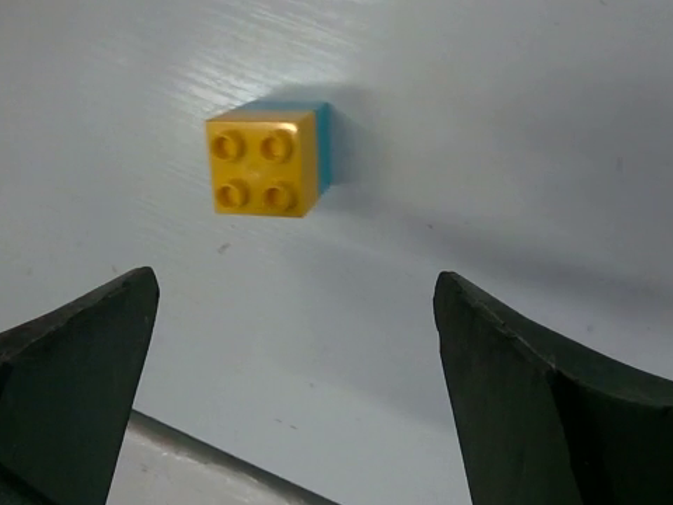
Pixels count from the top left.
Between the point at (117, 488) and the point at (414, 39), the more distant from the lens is the point at (117, 488).
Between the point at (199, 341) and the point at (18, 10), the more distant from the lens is the point at (199, 341).
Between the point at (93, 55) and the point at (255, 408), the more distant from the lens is the point at (255, 408).
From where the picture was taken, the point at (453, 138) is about 19 cm away.
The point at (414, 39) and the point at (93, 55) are 13 cm apart.
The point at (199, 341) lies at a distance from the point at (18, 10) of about 16 cm.
